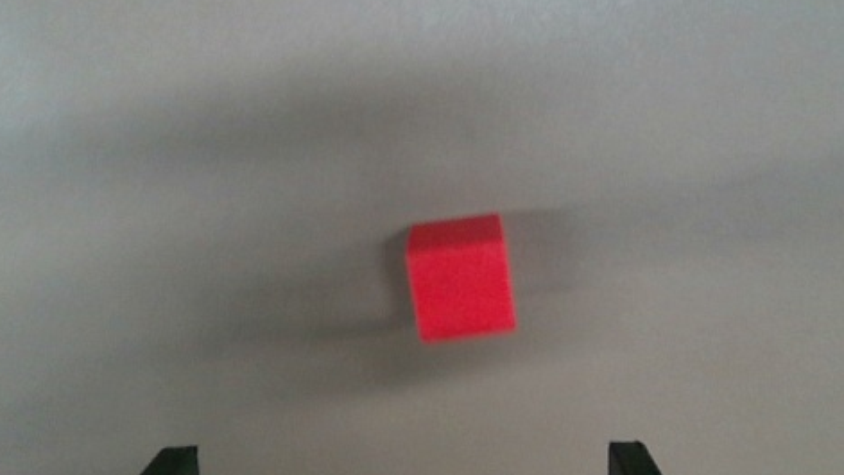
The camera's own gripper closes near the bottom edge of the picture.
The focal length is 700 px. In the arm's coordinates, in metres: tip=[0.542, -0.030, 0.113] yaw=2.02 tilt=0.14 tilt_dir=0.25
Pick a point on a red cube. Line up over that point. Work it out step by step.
Red cube: at (456, 259)
Going straight down, the gripper lands at: (424, 307)
Gap right in the picture ≈ 0.011 m
Gap up in the picture ≈ 0.018 m
Picture right, in the arm's axes = (cos(yaw), sin(yaw)) = (cos(2.02), sin(2.02)) = (-0.434, 0.901)
Picture up, in the arm's axes = (-sin(yaw), cos(yaw)) = (-0.901, -0.434)
Move = gap right · picture right + gap up · picture up = 0.011 · (-0.434, 0.901) + 0.018 · (-0.901, -0.434) = (-0.021, 0.002) m
New position = tip + move = (0.542, -0.030) + (-0.021, 0.002) = (0.521, -0.028) m
Length of the move = √((-0.021)² + 0.002²) = 0.021 m
Lined up already (within 0.02 m)? 0.021 ≥ 0.02, so no
